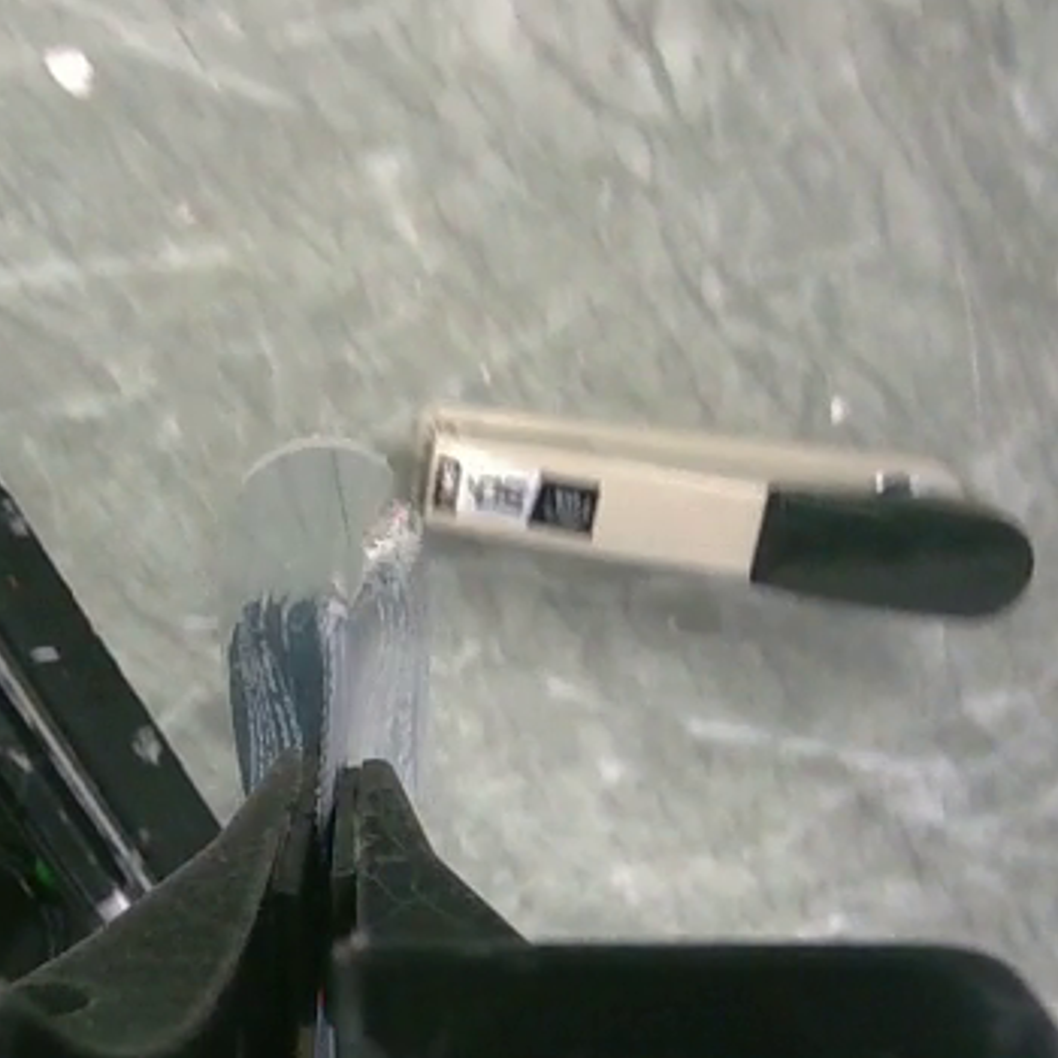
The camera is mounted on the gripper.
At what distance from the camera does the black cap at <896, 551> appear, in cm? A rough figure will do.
28 cm.
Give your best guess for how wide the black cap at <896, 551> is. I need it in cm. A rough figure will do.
3 cm.
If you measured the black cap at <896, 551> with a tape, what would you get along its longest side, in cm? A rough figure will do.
6 cm.
